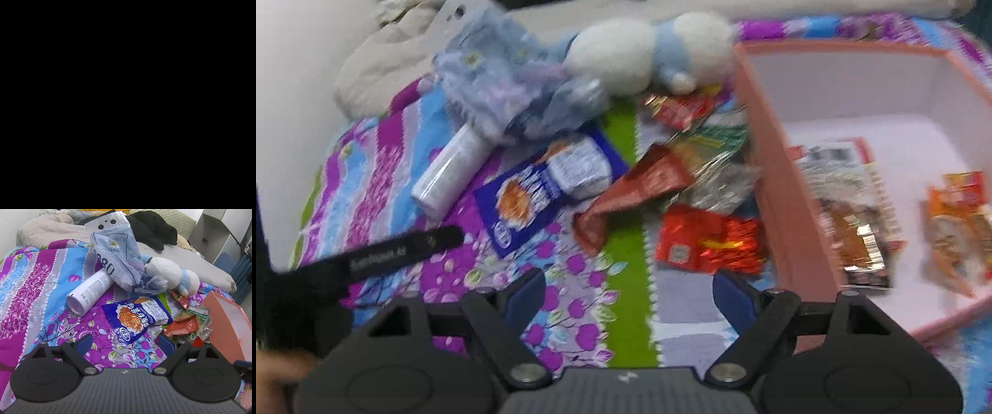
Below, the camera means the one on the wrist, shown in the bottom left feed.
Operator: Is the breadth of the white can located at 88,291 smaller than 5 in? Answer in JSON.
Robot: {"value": true}
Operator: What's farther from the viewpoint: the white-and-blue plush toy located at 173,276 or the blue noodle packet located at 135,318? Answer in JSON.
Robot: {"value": "white-and-blue plush toy"}
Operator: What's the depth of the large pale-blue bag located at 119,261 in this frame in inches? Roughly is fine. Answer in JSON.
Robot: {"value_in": 11}
